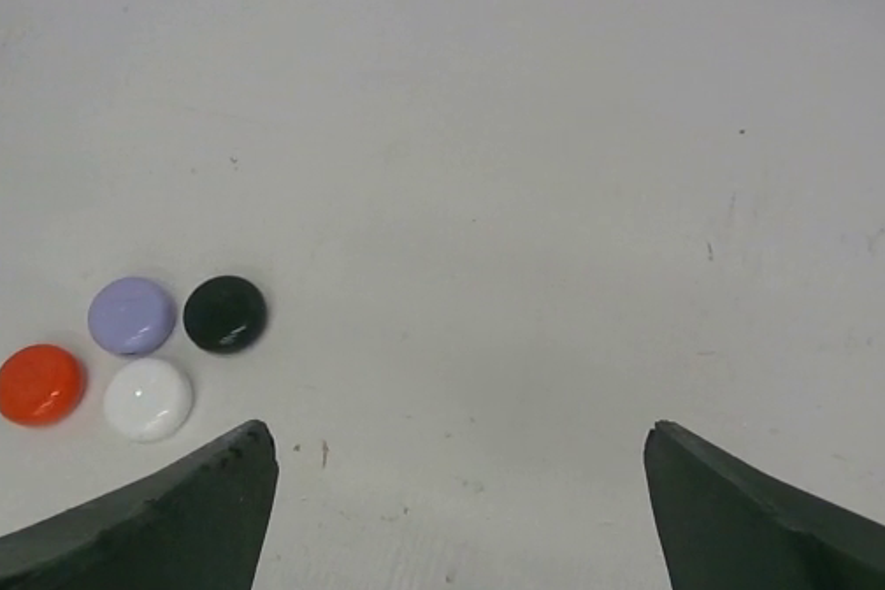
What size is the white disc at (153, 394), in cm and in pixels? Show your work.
True size ≈ 4.6 cm
Edge pixels: (118, 430), (178, 370)
Size in the image = sqrt((178 - 118)^2 + (430 - 370)^2) = 85 px
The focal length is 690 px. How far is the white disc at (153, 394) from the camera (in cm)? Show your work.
Distance from the camera = focal length * true size / size in the image = 690 * 4.6 / 85 = 37.3 cm
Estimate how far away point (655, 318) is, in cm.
41.1
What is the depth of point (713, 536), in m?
0.11
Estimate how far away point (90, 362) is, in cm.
41.1
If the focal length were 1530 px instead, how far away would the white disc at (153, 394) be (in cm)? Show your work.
Distance from the camera = focal length * true size / size in the image = 1530 * 4.6 / 85 = 82.8 cm
